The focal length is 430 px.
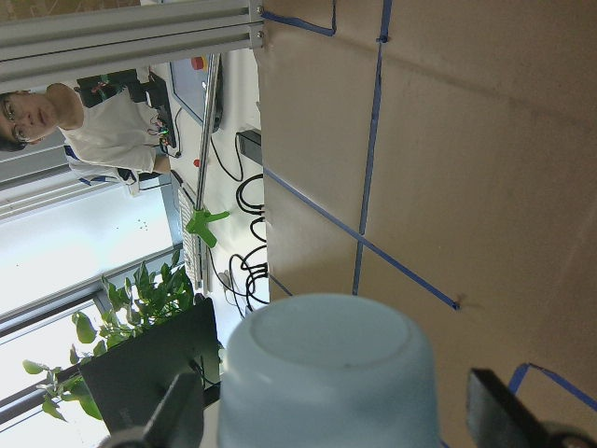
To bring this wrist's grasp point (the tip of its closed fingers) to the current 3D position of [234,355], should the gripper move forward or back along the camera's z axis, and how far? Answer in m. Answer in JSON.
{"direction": "back", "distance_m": 0.046}

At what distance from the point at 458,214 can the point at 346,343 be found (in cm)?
36.1

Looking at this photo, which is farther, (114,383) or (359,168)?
(114,383)

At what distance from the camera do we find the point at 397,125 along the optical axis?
46.0 cm

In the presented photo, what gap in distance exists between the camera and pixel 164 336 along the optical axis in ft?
3.312

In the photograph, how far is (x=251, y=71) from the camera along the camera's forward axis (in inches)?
30.96

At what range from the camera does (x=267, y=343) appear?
11.4 centimetres

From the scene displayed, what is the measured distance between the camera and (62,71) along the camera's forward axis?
1.490 feet

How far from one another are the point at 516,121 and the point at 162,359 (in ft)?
3.114

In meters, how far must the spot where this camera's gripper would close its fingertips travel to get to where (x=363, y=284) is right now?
0.466

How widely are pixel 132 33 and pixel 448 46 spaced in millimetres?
334

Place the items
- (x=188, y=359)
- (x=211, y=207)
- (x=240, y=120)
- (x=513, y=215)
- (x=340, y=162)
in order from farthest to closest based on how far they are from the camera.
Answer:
(x=211, y=207)
(x=188, y=359)
(x=240, y=120)
(x=340, y=162)
(x=513, y=215)

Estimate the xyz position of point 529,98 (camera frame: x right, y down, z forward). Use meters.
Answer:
(0.180, -0.099, 0.341)

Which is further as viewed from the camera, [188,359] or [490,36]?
[188,359]

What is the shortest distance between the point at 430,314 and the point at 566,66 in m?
0.312

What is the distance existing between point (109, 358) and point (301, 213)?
58.0 centimetres

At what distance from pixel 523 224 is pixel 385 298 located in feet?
0.790

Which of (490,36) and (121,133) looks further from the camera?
(121,133)

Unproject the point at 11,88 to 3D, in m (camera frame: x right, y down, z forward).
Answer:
(-0.290, -0.137, 0.434)

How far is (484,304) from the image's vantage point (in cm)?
45.5

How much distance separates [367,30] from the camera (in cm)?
44.7

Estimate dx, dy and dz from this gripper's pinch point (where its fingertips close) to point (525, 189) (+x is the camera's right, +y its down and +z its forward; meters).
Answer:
(0.181, -0.087, 0.211)

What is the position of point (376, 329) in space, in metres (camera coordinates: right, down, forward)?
(0.020, 0.028, 0.116)

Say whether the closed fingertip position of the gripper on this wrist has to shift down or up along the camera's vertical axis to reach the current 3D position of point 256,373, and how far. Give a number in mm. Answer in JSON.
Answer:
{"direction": "up", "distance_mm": 22}

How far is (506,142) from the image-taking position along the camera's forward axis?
371 millimetres

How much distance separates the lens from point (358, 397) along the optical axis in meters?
0.101

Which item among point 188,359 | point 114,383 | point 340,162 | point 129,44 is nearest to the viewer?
point 129,44
